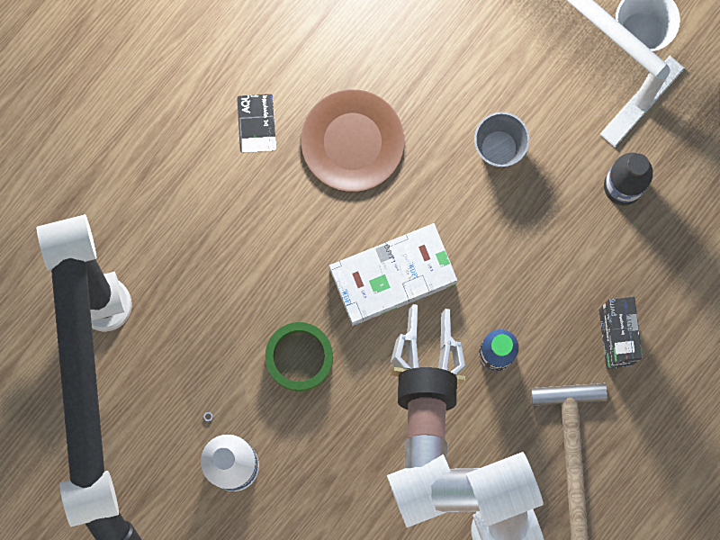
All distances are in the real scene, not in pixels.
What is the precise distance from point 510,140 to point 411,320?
0.43 m

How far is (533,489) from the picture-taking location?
3.73 meters

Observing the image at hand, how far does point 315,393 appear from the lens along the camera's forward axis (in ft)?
13.69

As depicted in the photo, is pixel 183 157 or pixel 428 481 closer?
pixel 428 481

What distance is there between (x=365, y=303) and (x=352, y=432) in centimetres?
19.7

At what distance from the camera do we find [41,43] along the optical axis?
13.872 feet

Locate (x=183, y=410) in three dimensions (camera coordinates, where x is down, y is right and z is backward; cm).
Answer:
(21.0, -26.3, -417.1)

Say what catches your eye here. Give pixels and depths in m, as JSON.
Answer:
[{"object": "cup", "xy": [650, 21], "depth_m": 4.065}, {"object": "bottle", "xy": [499, 350], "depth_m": 4.009}]

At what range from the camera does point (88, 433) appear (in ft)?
12.32

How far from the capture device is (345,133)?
4209mm

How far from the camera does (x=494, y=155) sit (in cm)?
420.6

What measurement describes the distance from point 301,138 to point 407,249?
9.34 inches

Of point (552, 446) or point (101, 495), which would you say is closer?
point (101, 495)

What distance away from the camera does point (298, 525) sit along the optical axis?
13.626ft

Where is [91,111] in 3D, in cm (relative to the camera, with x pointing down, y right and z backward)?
(-23.9, -40.4, -421.8)

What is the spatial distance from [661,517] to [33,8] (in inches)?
47.71

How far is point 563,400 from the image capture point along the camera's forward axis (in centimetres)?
414.9

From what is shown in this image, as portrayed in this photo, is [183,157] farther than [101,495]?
Yes
